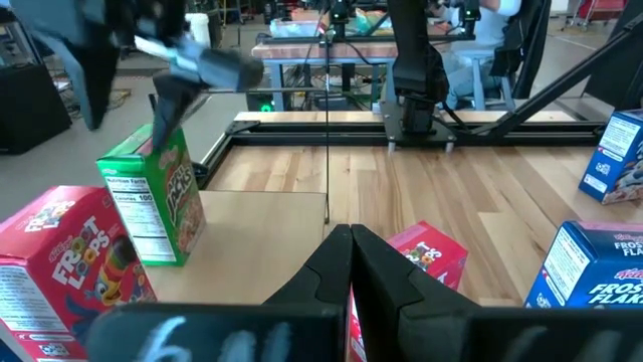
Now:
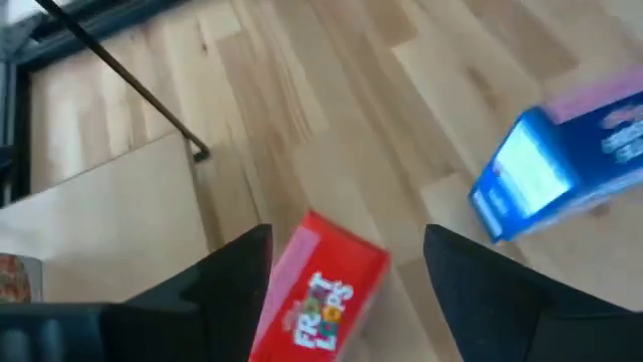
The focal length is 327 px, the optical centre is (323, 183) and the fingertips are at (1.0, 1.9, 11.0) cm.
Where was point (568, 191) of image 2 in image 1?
[589, 262]
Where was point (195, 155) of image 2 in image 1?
[324, 217]
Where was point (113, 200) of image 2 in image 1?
[266, 210]
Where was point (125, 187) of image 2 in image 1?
[277, 206]
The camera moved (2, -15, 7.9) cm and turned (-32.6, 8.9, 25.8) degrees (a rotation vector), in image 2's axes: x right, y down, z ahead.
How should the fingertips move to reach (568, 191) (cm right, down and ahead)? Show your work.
In image 1: (589, 262)
Lens distortion: small
Without the rotation = (589, 262) rotated by (32.6, -8.9, -25.8) degrees = (506, -41)
Parallax in y = -41 - 191 = -232 px
Pixels from centre = -41 - 183 = -224 px
Depth = (focal length * move down - pixels from centre * move ahead) / parallax = (327 * (-15) - (-224) * 7.9) / (-232) = (-4905 - (-1769.6)) / (-232) = -3135.4 / (-232) = 13.5 cm
Right of the camera = (x - centre x) * depth / focal length = (568 - 323) * 13.5 / 327 = 10.1 cm
Down from the camera = (y - centre y) * depth / focal length = (191 - 183) * 13.5 / 327 = 0.3 cm
Offset = (right, down, depth) - fingertips = (10.1, 0.3, 13.5) - (1.0, 1.9, 11.0) = (9.1, -1.6, 2.5) cm
Would closing now pinch that exact spot? no
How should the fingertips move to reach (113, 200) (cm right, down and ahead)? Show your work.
In image 1: (266, 210)
Lens distortion: small
Without the rotation = (266, 210) rotated by (32.6, -8.9, -25.8) degrees = (178, 55)
Parallax in y = 55 - 200 = -145 px
Pixels from centre = 55 - 183 = -128 px
Depth = (focal length * move down - pixels from centre * move ahead) / parallax = (327 * (-15) - (-128) * 7.9) / (-145) = (-4905 - (-1011.2)) / (-145) = -3893.8 / (-145) = 26.9 cm
Right of the camera ≈ -17.6 cm
Down from the camera ≈ 1.4 cm
Offset = (right, down, depth) - fingertips = (-17.6, 1.4, 26.9) - (1.0, 1.9, 11.0) = (-18.6, -0.5, 15.9) cm
Would closing now pinch that exact spot? no
